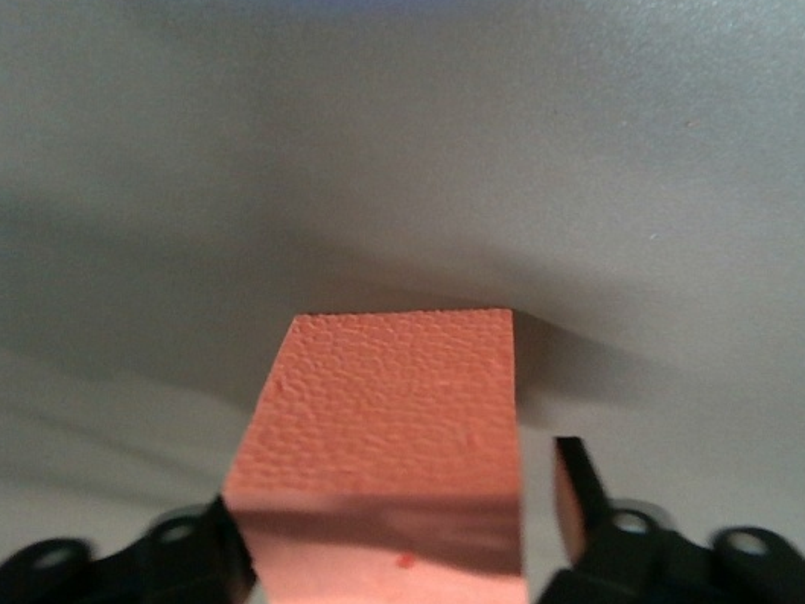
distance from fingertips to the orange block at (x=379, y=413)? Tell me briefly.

The distance separating the orange block at (x=379, y=413) from the fingertips is 0.044 meters.

